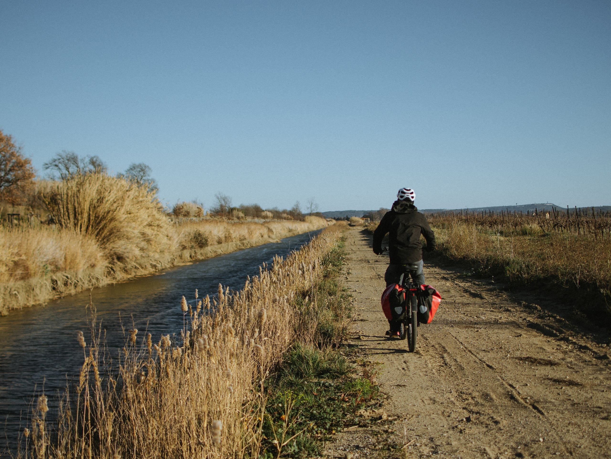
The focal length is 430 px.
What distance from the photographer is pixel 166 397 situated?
368cm

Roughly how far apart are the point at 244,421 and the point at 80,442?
165cm

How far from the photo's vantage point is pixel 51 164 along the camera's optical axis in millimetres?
58375

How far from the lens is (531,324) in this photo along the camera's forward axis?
729 centimetres

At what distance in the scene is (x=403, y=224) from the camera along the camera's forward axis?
613 cm

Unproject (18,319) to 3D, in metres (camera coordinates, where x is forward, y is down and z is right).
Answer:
(10.91, 2.30, -7.38)

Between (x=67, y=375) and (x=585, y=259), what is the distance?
426 inches

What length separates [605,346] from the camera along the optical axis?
5871 mm

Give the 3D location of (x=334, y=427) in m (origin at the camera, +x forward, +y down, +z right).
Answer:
(3.87, 1.80, 0.26)

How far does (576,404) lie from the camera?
162 inches

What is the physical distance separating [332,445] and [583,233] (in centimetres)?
1985

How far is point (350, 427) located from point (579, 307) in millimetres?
5920

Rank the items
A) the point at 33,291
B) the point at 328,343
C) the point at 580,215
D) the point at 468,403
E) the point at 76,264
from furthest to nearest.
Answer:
1. the point at 580,215
2. the point at 76,264
3. the point at 33,291
4. the point at 328,343
5. the point at 468,403

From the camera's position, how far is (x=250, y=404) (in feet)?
13.4

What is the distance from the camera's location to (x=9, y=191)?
129 ft

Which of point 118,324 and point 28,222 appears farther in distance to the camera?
point 28,222

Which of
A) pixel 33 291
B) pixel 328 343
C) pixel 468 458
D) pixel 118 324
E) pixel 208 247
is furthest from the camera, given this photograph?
pixel 208 247

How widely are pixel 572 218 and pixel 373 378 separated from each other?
22945 mm

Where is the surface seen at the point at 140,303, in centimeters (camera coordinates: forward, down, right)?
(1259, 220, -488)

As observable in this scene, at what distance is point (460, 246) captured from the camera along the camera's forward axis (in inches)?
680

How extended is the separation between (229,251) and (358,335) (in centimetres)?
2572

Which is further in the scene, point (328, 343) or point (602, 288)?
point (602, 288)

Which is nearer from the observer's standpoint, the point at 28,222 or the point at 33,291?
the point at 33,291
